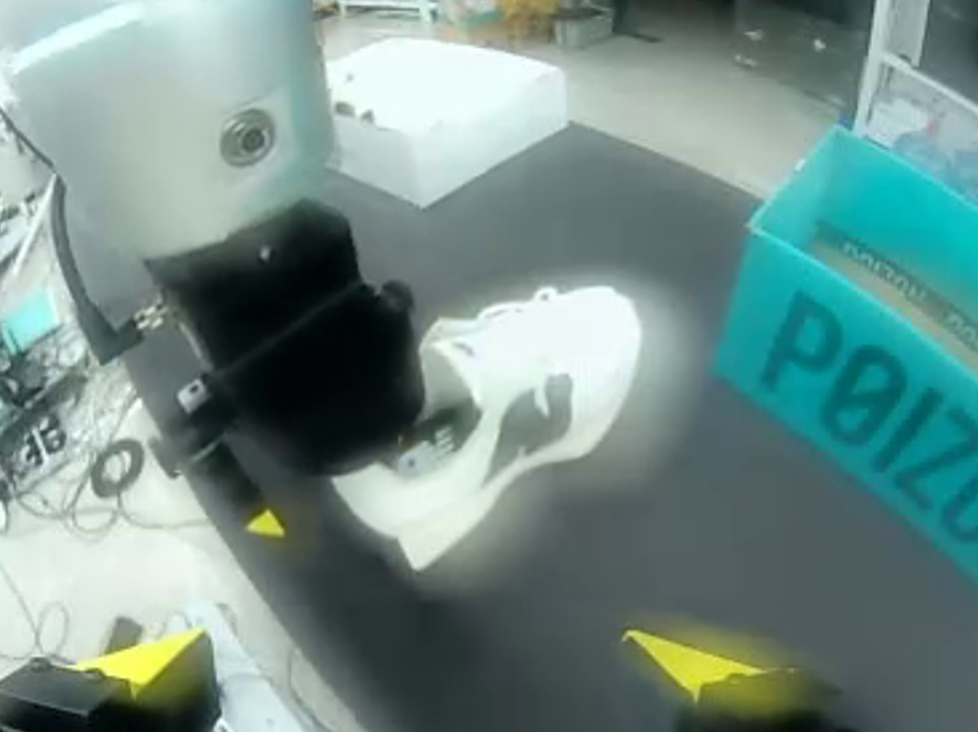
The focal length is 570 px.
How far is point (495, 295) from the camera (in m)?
0.54
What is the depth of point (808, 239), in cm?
49.0
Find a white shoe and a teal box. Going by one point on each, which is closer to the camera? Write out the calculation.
White shoe: pixel (543, 364), depth ~ 37.4 cm
Teal box: pixel (896, 351), depth ~ 27.4 cm
Depths: 27.4 < 37.4
Closer to the camera: teal box
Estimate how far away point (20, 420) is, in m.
1.64
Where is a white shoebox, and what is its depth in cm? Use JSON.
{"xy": [490, 94], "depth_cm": 61.3}
